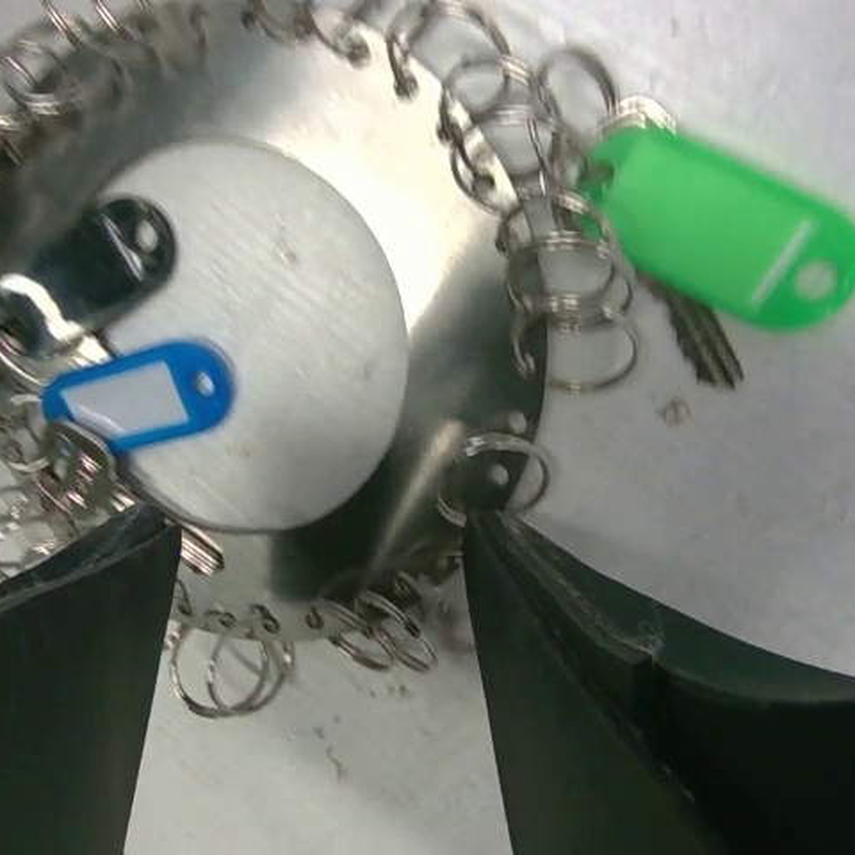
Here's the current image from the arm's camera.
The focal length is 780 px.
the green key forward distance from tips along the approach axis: 23 mm
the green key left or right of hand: right
